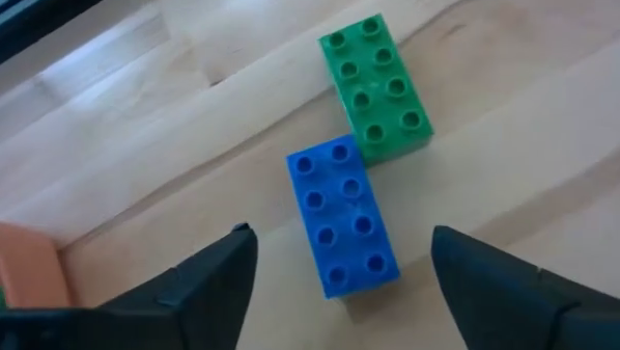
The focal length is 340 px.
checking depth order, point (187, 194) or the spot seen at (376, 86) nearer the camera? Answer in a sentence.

Between the spot seen at (376, 86) and point (187, 194), the nearer to the camera turns out to be the spot seen at (376, 86).

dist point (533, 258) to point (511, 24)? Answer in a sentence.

The Euclidean distance from point (533, 258) to point (511, 24) measures 0.11 m.

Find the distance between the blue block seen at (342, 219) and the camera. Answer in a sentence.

The blue block seen at (342, 219) has a depth from the camera of 0.14 m.

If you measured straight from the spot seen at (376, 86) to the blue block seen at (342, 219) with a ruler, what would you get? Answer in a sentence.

The distance from the spot seen at (376, 86) to the blue block seen at (342, 219) is 0.06 m.

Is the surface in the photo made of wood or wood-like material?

Yes, it is.

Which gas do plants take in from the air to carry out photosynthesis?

Plants take in carbon dioxide for photosynthesis.

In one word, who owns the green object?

Unknown

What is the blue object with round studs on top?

It is a toy building brick.

